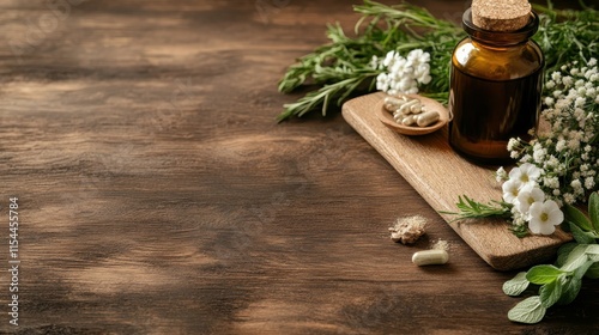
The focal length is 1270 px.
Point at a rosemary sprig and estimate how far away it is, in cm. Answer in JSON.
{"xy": [479, 209], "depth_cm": 75.6}
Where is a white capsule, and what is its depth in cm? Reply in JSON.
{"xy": [430, 257], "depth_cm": 74.6}
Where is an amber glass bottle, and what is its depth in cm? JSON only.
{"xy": [494, 90], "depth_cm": 77.7}
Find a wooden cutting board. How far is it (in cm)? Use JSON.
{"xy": [451, 184], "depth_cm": 78.9}
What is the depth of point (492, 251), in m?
0.734
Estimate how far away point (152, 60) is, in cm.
97.2
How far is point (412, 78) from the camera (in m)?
0.870
